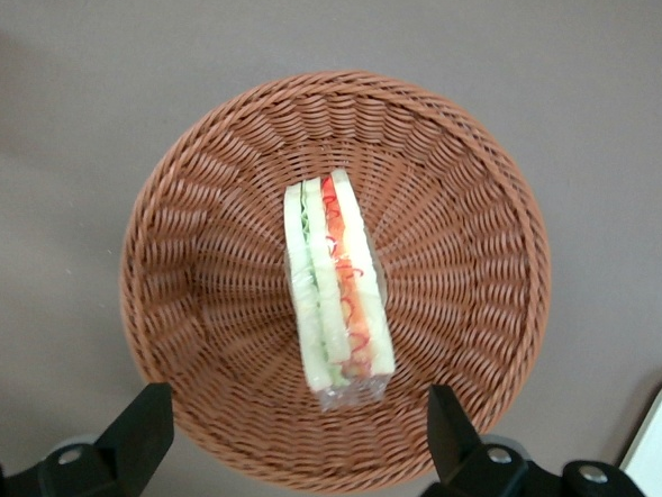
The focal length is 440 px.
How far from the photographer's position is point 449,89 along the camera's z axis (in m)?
0.336

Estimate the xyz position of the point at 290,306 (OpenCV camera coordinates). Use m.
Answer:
(-0.031, 0.044, 0.331)

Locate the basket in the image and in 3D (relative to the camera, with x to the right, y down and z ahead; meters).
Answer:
(198, 201), at (-0.095, -0.034, 0.315)

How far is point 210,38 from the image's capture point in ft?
1.071

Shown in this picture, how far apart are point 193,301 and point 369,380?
16.8cm

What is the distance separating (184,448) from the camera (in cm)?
36.0

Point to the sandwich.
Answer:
(335,286)

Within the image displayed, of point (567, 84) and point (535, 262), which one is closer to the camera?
point (535, 262)

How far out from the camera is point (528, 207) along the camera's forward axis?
0.946 ft

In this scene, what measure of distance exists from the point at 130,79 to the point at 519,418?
0.416m

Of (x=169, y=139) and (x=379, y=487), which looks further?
(x=169, y=139)

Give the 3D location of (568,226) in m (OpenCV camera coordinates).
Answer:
(0.193, -0.018, 0.351)

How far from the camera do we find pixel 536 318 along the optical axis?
29.7cm

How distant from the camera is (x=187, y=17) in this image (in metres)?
0.324

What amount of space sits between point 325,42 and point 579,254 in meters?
0.264

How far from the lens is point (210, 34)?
32.6 cm

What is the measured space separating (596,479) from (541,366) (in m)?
0.301

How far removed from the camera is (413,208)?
0.327 m

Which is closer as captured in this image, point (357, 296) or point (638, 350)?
point (357, 296)
